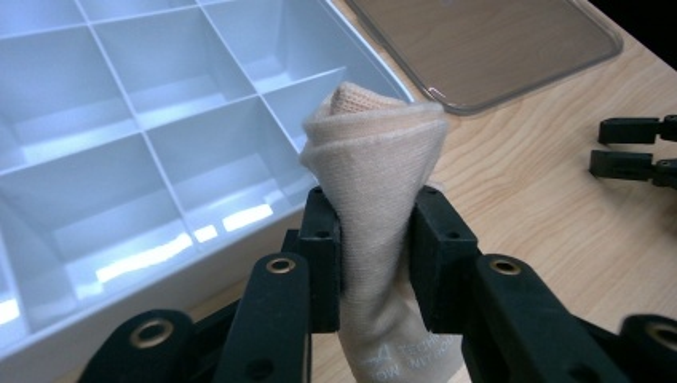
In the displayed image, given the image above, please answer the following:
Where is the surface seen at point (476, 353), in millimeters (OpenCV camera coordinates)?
(28, 33, 70)

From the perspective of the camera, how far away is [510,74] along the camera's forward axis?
34.0 cm

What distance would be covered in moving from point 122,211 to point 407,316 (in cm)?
17.3

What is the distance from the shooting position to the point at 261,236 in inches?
5.54

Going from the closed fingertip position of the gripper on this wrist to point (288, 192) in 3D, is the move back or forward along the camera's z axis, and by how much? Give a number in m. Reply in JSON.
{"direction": "forward", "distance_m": 0.103}

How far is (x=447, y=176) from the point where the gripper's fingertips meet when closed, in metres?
0.17

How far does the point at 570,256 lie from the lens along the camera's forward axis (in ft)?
0.82

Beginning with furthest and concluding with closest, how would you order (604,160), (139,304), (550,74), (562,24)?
(562,24), (550,74), (604,160), (139,304)

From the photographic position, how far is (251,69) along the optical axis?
0.27m

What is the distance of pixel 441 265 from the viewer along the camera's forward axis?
2.95 inches

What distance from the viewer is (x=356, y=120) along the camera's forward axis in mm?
78

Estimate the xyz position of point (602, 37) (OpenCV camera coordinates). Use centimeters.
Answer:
(32.0, -18.8, 41.7)

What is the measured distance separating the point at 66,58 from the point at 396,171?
212 mm

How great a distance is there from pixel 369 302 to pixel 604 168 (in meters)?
0.29

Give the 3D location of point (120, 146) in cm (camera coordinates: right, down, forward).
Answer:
(-10.3, -2.2, 16.2)

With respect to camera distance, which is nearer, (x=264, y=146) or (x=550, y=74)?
(x=264, y=146)

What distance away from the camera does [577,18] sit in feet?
1.40

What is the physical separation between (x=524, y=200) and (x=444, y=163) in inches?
2.69

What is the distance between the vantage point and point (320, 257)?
0.08 meters

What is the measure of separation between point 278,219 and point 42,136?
17.8 cm

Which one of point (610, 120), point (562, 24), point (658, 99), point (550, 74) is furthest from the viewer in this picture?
point (562, 24)

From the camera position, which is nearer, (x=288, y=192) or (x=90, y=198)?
(x=90, y=198)

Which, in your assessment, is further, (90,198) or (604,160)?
(604,160)

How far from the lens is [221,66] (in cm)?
22.4

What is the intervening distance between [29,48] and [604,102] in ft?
1.54

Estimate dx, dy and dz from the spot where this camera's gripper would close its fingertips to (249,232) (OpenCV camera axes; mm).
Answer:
(-43, 8, 16)

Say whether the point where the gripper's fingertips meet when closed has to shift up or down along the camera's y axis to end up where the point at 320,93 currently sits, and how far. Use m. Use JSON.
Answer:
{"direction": "up", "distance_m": 0.070}
